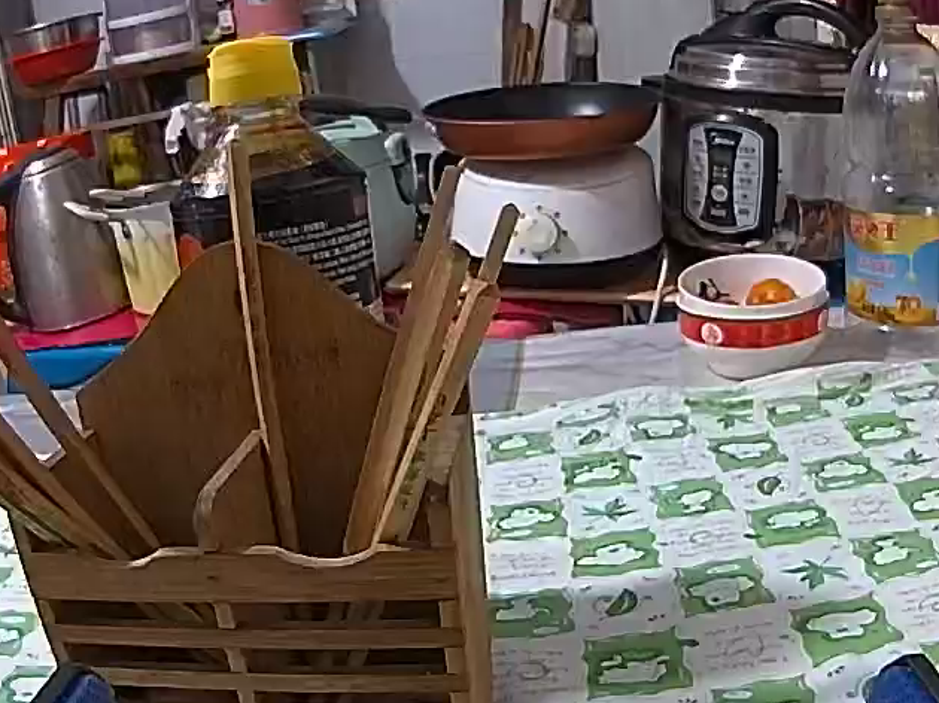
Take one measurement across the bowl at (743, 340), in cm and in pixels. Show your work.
True span ≈ 11.3 cm
Edge pixels: (678, 316), (826, 316)
Apparent span = 826 - 678 = 148 px
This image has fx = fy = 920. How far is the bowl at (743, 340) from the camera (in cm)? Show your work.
Distance = focal length * true span / apparent span = 920 * 11.3 / 148 = 70.2 cm
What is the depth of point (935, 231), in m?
0.645
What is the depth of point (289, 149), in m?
0.311
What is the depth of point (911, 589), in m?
0.394
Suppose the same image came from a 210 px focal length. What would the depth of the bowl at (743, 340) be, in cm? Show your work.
Distance = focal length * true span / apparent span = 210 * 11.3 / 148 = 16.0 cm
